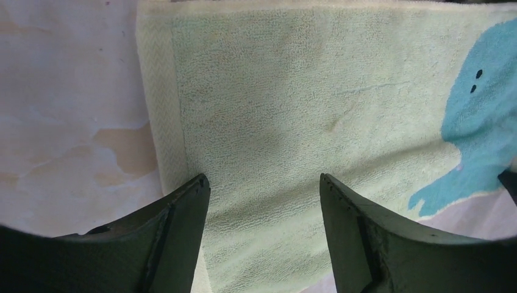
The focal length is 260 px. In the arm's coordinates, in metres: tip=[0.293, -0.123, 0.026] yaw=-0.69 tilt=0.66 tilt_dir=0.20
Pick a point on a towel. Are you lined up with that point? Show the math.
Towel: at (354, 90)
Spot straight below the gripper: (251, 169)
Offset right in the image ≈ 0.076 m
Offset up in the image ≈ 0.043 m
Image right, in the arm's axes = (cos(yaw), sin(yaw)) = (cos(-0.69), sin(-0.69)) = (0.771, -0.637)
Image up, in the arm's axes = (-sin(yaw), cos(yaw)) = (0.637, 0.771)
Move = offset right · image right + offset up · image up = 0.076 · (0.771, -0.637) + 0.043 · (0.637, 0.771) = (0.086, -0.015) m
New position = tip + move = (0.293, -0.123) + (0.086, -0.015) = (0.379, -0.138) m
Length of the move = √(0.086² + (-0.015)²) = 0.087 m
Lined up (within 0.02 m)? 0.087 ≥ 0.02, so no
